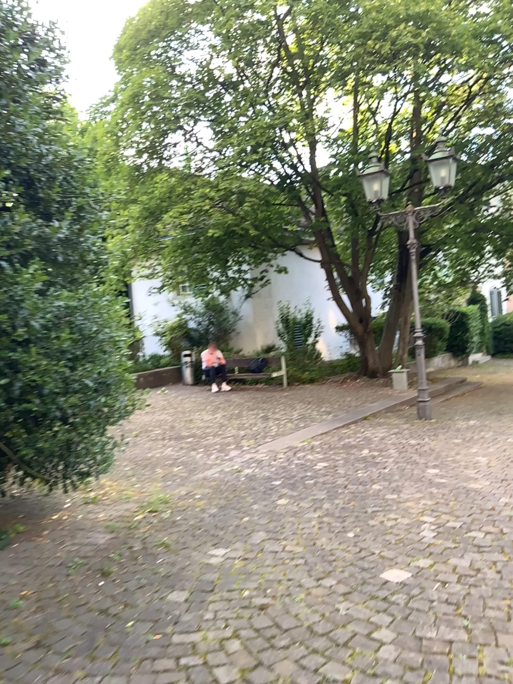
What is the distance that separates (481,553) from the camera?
317 centimetres

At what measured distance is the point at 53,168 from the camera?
337 cm

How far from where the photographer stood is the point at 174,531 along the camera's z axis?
12.5ft

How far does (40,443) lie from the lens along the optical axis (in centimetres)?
339

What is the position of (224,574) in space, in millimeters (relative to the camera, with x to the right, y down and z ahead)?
(-166, 1293, 3086)

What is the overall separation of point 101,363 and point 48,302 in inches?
23.4

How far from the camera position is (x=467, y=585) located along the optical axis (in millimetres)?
2797

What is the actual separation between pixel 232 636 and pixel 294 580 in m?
0.61

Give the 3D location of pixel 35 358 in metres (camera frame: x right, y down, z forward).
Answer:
(-1.23, 0.13, 3.19)

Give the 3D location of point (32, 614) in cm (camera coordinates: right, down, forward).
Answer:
(-107, 134, 274)

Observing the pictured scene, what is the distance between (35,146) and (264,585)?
8.89ft

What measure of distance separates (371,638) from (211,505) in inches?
87.7

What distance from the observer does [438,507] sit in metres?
4.00

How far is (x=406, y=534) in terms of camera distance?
352 centimetres

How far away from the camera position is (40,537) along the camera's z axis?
12.4 feet

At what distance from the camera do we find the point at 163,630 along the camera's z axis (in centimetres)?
252
